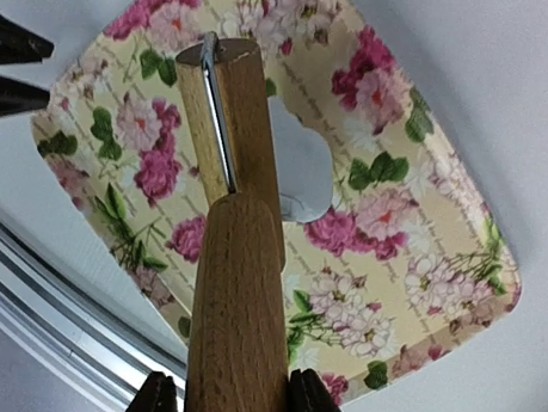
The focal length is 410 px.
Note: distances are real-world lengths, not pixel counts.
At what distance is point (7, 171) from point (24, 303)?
4.40 inches

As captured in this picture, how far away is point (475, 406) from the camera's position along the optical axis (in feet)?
0.91

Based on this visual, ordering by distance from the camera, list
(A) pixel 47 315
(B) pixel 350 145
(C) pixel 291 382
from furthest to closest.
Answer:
(A) pixel 47 315
(B) pixel 350 145
(C) pixel 291 382

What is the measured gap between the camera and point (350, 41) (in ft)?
0.72

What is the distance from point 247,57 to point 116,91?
0.478 ft

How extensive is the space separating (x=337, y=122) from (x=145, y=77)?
12.0 cm

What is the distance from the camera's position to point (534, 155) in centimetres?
22.4

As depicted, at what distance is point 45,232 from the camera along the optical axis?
284 mm

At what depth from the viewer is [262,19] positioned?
0.22 metres

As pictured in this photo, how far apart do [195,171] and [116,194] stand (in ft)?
0.20

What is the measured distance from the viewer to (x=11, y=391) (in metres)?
0.33

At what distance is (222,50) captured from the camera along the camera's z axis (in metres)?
0.13

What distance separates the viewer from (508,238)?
24.0 centimetres

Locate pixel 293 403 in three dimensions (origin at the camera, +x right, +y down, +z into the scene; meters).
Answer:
(0.005, 0.042, 0.081)

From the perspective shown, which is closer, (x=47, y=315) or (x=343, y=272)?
(x=343, y=272)

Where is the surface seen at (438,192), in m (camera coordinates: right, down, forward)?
(0.100, -0.007, 0.236)

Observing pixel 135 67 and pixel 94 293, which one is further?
pixel 94 293

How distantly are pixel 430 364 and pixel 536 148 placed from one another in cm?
16.5

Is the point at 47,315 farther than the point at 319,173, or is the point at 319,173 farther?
the point at 47,315

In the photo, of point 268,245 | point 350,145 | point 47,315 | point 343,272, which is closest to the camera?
point 268,245

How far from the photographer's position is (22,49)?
0.607 feet

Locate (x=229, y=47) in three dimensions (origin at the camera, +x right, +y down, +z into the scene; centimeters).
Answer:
(-1.5, -5.5, 13.4)

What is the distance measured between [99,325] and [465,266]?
10.36 inches
